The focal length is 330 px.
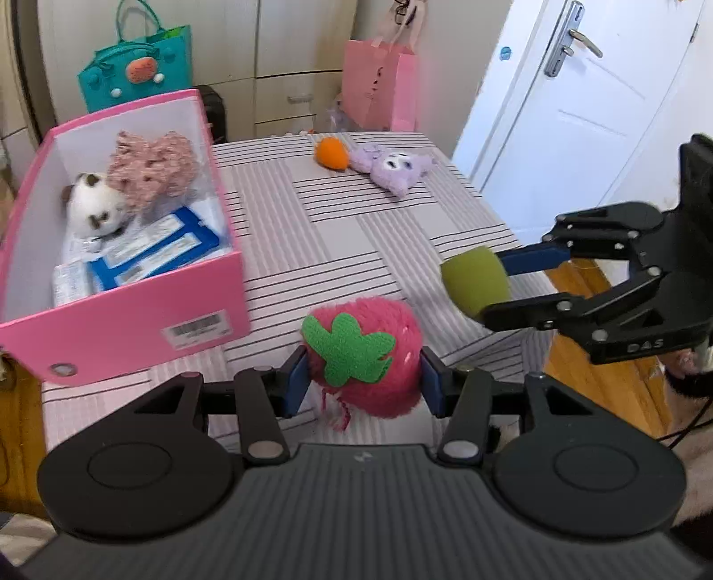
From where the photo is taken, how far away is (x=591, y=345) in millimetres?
132

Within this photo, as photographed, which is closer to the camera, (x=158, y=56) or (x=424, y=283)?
(x=424, y=283)

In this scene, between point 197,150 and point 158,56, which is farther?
point 158,56

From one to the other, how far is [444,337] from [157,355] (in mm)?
262

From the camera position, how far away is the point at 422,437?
9.75 inches

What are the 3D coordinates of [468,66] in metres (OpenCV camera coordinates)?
(0.241, -0.469, 0.610)

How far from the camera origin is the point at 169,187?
0.961 feet

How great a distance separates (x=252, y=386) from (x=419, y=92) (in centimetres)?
87.9

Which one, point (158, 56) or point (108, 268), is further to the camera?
point (158, 56)

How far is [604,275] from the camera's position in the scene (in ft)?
4.312

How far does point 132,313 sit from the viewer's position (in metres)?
0.176

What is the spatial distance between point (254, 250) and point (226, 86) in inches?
35.50

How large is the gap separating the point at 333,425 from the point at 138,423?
0.207 meters

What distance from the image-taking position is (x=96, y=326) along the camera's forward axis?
0.165m

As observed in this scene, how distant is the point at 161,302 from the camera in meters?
0.183

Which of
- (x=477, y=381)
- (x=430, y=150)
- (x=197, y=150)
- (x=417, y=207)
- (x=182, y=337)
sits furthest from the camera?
(x=430, y=150)

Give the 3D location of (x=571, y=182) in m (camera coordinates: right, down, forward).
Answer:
(0.764, -0.338, 0.993)

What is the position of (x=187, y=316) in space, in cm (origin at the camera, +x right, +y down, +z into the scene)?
(-12.0, 2.9, 20.8)

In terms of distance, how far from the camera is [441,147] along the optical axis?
0.781m

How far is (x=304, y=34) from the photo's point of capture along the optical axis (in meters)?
0.893

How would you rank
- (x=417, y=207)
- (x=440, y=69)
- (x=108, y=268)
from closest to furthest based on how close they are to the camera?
(x=108, y=268) < (x=417, y=207) < (x=440, y=69)

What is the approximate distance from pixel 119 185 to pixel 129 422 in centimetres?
31.5

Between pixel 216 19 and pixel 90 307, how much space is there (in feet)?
3.277
